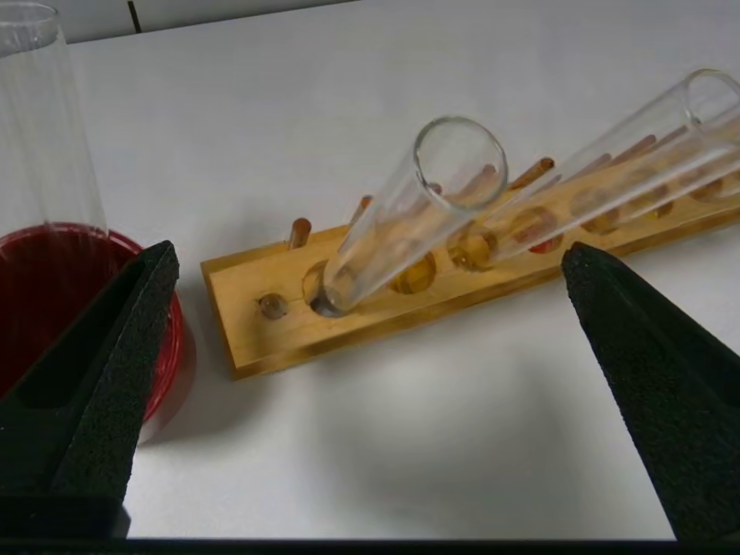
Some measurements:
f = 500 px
<question>how much farther is the spot at pixel column 646, row 502 compared to the spot at pixel column 177, row 531
Measure in centimeters.</question>
<answer>5.4 cm</answer>
<question>Tell me the distance between the camera and the spot at pixel column 449, row 425. Measure in centimeters.</question>
<answer>26.7 cm</answer>
<question>What's the depth of the spot at pixel column 519, row 297 in this frame, in centimeters?</question>
<answer>29.7 cm</answer>
<question>please estimate depth for the spot at pixel column 138, row 451
Measure in centimeters.</question>
<answer>23.0 cm</answer>
<question>The spot at pixel column 281, row 274 — depth, in centimeters?</question>
<answer>17.8 cm</answer>
<question>Range to the spot at pixel column 520, row 43, in centimeters?</question>
<answer>35.5 cm</answer>
